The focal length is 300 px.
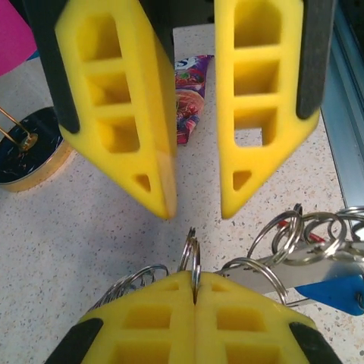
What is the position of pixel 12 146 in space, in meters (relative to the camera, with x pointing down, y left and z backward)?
(-0.056, 0.267, -0.470)

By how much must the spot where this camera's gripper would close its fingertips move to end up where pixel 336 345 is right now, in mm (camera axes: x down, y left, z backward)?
(78, -102, -104)

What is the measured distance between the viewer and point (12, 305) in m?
0.33

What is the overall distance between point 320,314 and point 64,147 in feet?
1.23

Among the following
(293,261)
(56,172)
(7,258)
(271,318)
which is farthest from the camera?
(56,172)

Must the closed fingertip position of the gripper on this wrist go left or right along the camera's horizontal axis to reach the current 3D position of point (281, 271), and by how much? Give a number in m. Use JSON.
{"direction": "right", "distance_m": 0.037}

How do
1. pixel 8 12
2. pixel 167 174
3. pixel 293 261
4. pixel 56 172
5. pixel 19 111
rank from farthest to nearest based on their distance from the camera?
pixel 19 111, pixel 56 172, pixel 8 12, pixel 293 261, pixel 167 174

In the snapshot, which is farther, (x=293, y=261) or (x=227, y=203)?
(x=293, y=261)

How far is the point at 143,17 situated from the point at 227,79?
0.095 feet

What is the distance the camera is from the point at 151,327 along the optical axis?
0.239 feet

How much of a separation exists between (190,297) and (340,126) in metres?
0.28

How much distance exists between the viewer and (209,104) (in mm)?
380

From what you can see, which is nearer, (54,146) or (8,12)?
(8,12)

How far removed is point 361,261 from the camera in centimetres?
10.9

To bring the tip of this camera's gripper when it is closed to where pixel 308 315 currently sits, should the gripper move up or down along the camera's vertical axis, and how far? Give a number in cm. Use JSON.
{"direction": "down", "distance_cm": 6.5}

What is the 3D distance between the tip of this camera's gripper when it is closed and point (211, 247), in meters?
0.18

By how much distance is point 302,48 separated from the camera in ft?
0.21

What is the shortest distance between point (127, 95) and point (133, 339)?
61 millimetres

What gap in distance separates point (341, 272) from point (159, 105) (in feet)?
0.31

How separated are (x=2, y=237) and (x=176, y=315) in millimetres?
404

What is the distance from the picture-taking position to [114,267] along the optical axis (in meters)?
0.30

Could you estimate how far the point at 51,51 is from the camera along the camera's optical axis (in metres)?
0.07

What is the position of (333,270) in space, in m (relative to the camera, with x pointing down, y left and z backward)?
(0.035, -0.059, -0.113)

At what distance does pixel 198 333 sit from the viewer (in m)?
0.06

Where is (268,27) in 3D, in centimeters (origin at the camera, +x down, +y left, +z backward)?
(-3.7, -2.1, -7.0)

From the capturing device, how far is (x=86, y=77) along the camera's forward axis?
0.243 ft

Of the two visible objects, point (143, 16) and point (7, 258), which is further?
point (7, 258)
